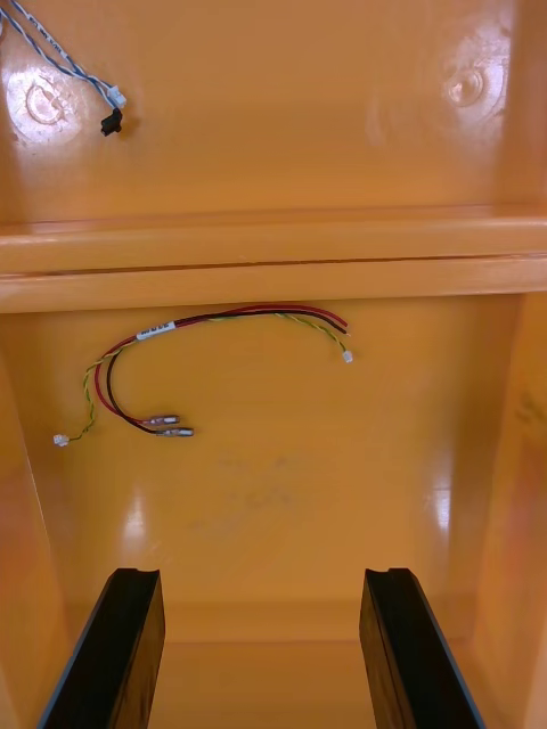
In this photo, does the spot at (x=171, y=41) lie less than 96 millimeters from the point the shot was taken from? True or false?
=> false
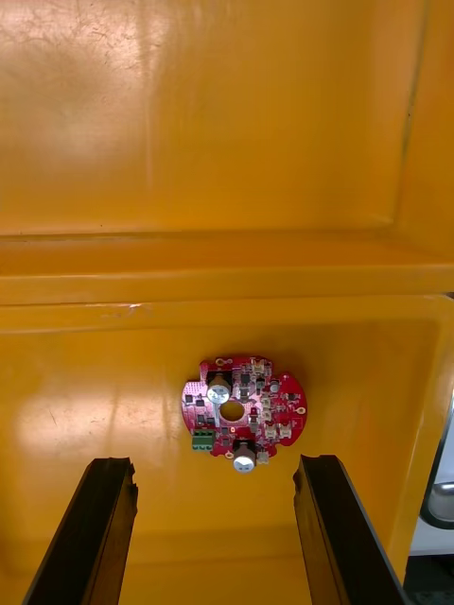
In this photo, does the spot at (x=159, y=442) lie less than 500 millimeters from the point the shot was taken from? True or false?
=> true
